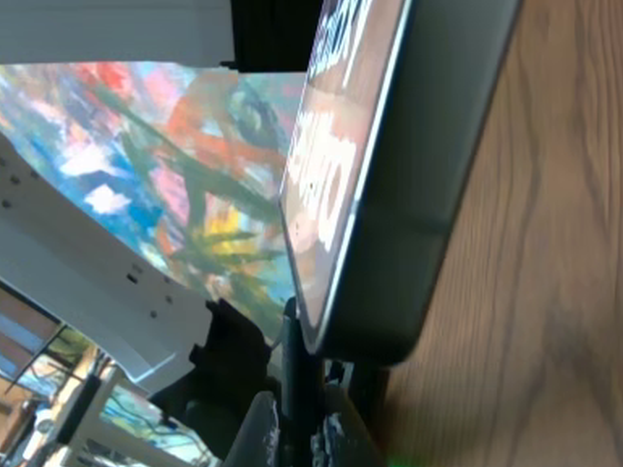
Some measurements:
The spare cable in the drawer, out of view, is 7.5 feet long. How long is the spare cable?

The spare cable is 7.5 feet long.

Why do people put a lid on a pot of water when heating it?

A lid traps heat so the water boils faster.

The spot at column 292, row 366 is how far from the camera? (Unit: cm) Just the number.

9.1

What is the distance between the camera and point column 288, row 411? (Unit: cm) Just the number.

8.8

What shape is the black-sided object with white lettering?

Rectangular with rounded corners

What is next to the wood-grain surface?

A black-sided box-like object

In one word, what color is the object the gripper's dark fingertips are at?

Black

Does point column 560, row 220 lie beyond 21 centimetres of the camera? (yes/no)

Yes

